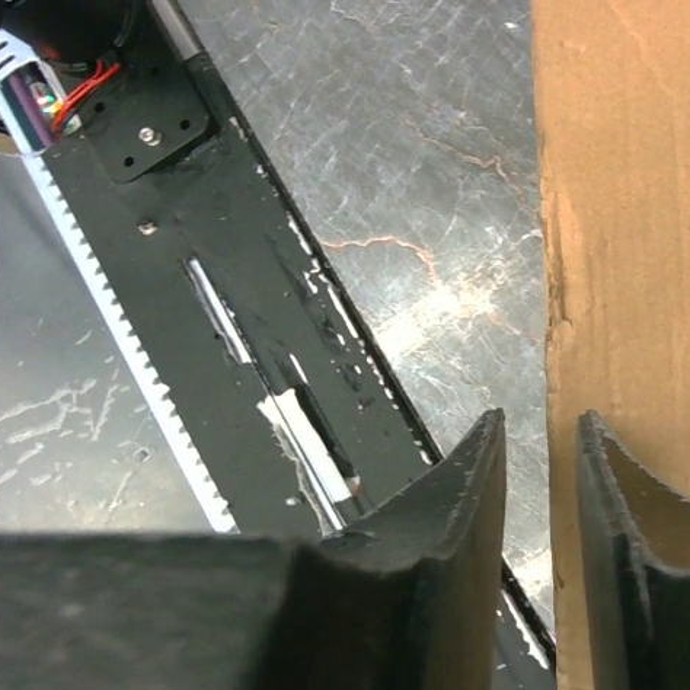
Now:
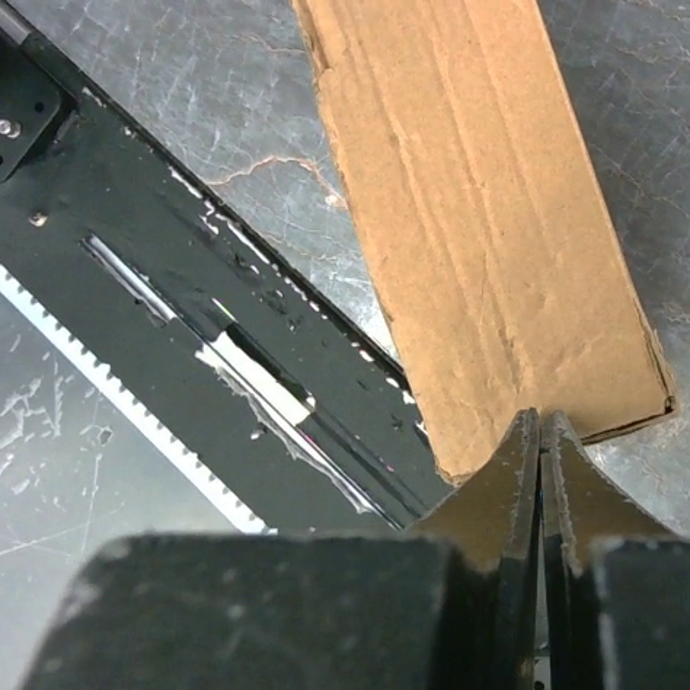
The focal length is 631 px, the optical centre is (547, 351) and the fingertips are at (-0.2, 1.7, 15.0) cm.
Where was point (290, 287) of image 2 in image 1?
[370, 367]
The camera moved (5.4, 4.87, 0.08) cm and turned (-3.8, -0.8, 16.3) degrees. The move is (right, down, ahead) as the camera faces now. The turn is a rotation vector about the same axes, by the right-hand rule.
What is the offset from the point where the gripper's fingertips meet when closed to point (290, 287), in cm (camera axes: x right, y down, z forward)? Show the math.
Same point in image 1: (370, 367)
Lens distortion: small
Without the rotation = (370, 367) rotated by (3.8, 0.8, -16.3) degrees = (385, 373)
Disparity in x = 385 − 290 = 95 px
Pixels from centre = 385 − 547 = -162 px
Depth = (focal length × move right − pixels from centre × move ahead) / disparity = (631 × 5.4 − (-162) × 0.08) / 95 = (3407.4 − (-12.96)) / 95 = 3420.36 / 95 = 36.0 cm
Right of the camera = (x − centre x) × depth / focal length = (290 − 547) × 36.0 / 631 = -14.7 cm
Down from the camera = (y − centre y) × depth / focal length = (287 − 351) × 36.0 / 631 = -3.7 cm
From the fingertips = (right, down, depth) − fingertips = (-14.7, -3.7, 36.0) − (-0.2, 1.7, 15.0) = (-14.5, -5.4, 21.0) cm
Between the fingers? no
